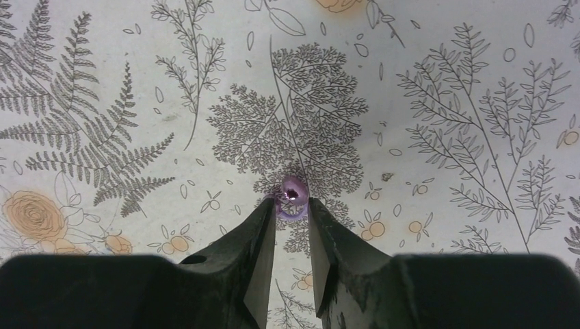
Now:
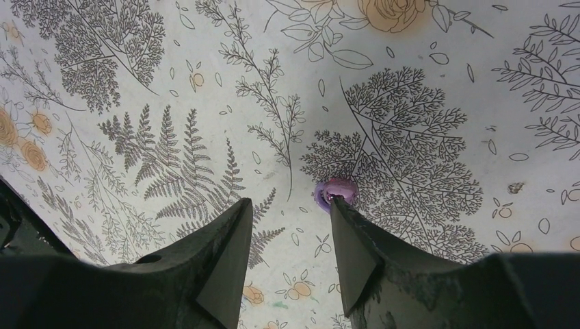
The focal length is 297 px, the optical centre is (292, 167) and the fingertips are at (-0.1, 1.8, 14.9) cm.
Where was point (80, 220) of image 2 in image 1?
out of view
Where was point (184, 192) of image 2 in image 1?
[49, 113]
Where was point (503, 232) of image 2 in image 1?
[369, 211]
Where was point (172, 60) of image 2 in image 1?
out of view
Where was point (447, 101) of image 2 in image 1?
[357, 90]
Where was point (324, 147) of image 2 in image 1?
[237, 103]
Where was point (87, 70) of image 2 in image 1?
out of view
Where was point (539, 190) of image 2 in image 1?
[401, 182]
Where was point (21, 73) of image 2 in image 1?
out of view
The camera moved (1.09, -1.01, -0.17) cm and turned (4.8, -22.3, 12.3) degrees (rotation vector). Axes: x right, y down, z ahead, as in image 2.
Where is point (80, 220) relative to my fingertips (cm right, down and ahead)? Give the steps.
In image 1: out of view, so can't triangulate
Estimated depth ~ 26.9 cm
Right of the camera ~ -19.5 cm
Down from the camera ~ 4.8 cm
From the fingertips = (right, down, depth) - fingertips = (-19.5, 4.8, 26.9) - (-0.1, 1.8, 14.9) = (-19.4, 3.0, 12.0) cm
Would the fingertips close on that exact spot? no
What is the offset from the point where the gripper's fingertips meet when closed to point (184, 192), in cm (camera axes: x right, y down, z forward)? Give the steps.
In image 1: (49, 113)
Lens distortion: small, but there's too little parallax to triangulate reliably
Estimated depth ~ 21.5 cm
Right of the camera = (x - centre x) * depth / focal length = (184 - 292) * 21.5 / 297 = -7.8 cm
Down from the camera = (y - centre y) * depth / focal length = (192 - 167) * 21.5 / 297 = 1.8 cm
From the fingertips = (right, down, depth) - fingertips = (-7.8, 1.8, 21.5) - (-0.1, 1.8, 14.9) = (-7.7, 0.0, 6.6) cm
Would the fingertips close on that exact spot? no
